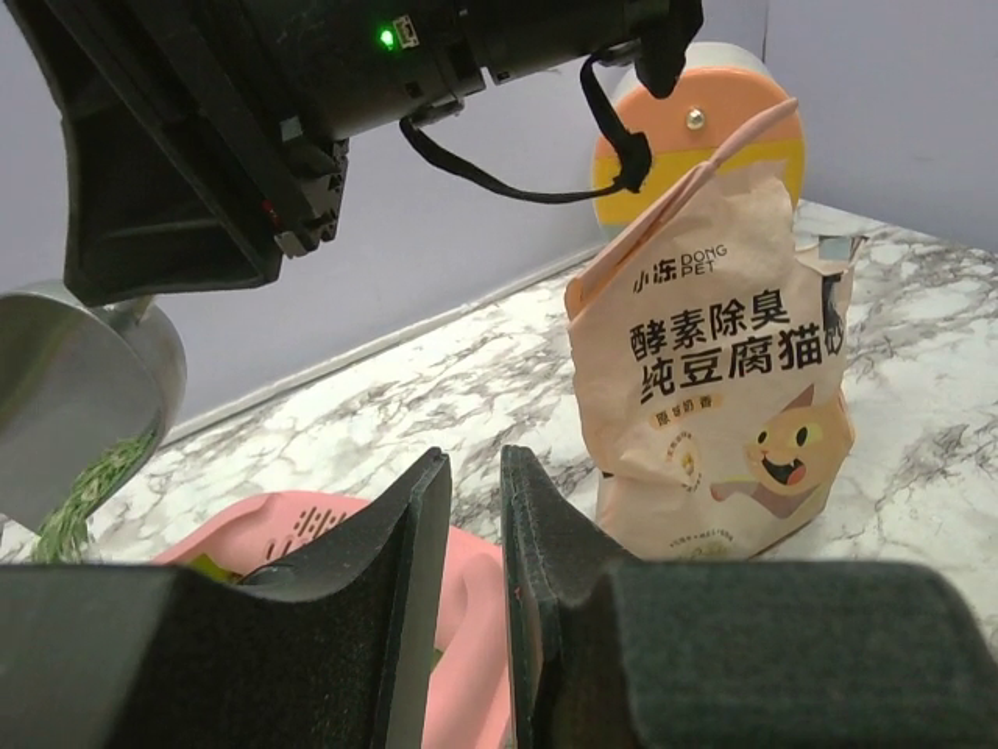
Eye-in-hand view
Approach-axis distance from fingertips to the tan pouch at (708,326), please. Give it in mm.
181 millimetres forward.
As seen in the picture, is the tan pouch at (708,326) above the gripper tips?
Yes.
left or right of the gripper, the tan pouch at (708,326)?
Right, as far as I can tell.
